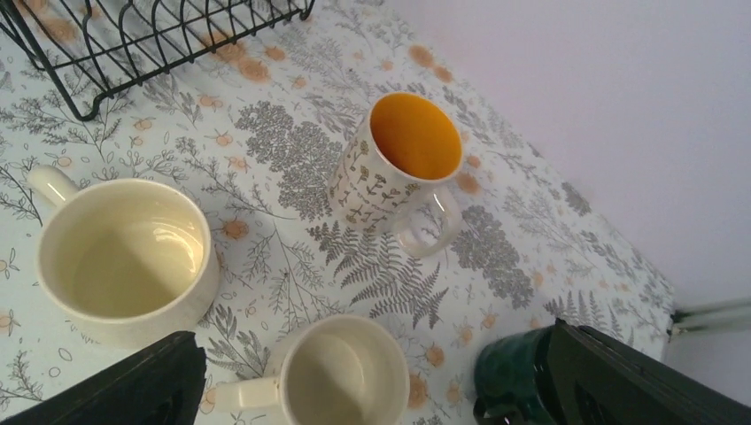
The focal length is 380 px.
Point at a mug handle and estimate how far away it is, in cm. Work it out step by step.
Position in the image: (48, 181)
Edges: (41, 194), (62, 173)
Size in pixels = sqrt((62 - 41)**2 + (194 - 173)**2) = 30 px
Real size ~ 1.7 cm
Distance from the camera = focal length * real size / size in pixels = 380 * 1.7 / 30 = 21.5 cm
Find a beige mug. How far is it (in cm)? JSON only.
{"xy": [382, 177], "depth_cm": 29.3}
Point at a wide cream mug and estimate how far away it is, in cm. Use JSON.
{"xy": [335, 381], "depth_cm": 31.6}
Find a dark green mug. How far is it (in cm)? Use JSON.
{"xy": [517, 397], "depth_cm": 30.5}
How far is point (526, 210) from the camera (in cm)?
49.5
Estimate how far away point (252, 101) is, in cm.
39.8
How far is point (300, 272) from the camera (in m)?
0.345
